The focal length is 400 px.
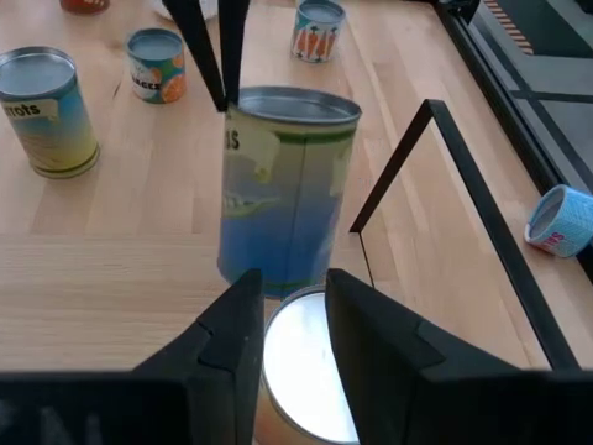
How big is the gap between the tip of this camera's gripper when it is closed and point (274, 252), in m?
0.10

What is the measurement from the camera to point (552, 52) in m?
2.49

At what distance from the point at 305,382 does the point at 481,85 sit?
1.775 ft

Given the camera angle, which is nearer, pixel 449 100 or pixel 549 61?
pixel 449 100

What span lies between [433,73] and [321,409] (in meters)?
0.54

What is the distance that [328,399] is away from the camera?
0.530 feet

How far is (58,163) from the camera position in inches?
13.88

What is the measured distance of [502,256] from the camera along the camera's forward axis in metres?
0.17

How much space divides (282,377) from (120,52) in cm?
48.5

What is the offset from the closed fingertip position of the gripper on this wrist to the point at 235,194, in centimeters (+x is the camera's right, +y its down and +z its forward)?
(-3.0, -3.2, 8.6)

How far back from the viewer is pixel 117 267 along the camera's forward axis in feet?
0.92

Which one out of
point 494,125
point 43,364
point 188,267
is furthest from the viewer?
point 494,125

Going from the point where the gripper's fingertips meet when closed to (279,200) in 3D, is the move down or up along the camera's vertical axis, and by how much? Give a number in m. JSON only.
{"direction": "up", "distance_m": 0.028}

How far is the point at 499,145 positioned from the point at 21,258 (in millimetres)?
522

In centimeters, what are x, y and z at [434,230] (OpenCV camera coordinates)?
(13.5, 0.8, 41.2)

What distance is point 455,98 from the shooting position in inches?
21.80

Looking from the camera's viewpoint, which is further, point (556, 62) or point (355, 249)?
point (556, 62)

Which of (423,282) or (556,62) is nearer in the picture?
(423,282)

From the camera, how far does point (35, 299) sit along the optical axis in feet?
0.84

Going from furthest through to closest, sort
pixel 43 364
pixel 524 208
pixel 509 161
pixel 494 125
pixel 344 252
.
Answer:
pixel 494 125 > pixel 509 161 > pixel 524 208 > pixel 344 252 > pixel 43 364

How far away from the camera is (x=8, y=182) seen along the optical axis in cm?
35.2

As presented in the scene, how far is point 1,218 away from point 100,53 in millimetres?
260

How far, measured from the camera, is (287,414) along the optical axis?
0.15 metres

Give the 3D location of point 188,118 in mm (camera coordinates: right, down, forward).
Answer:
(-123, -118, 443)

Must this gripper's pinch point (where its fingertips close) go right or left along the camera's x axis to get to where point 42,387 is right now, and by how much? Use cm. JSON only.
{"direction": "left", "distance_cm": 2.2}

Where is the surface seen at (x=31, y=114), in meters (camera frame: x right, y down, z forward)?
(-0.216, -0.088, 0.305)

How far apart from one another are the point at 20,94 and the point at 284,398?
302 mm
